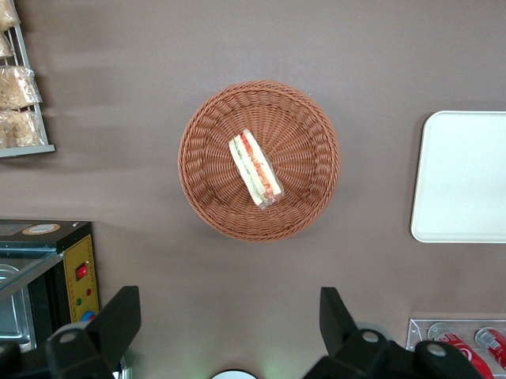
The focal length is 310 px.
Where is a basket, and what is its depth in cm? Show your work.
Pixel: (209, 198)
Opposite edges: (214, 94), (304, 228)
Span in pixels = sqrt((304 - 214)^2 + (228 - 94)^2) = 161 px
True span: about 29.2 cm
Distance = focal length * true span / span in pixels = 310 * 29.2 / 161 = 56.2 cm
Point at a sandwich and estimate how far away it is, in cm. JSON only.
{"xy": [254, 167], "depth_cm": 51.8}
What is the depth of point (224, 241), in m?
0.649
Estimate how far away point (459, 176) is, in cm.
60.9
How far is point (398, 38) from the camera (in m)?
0.558
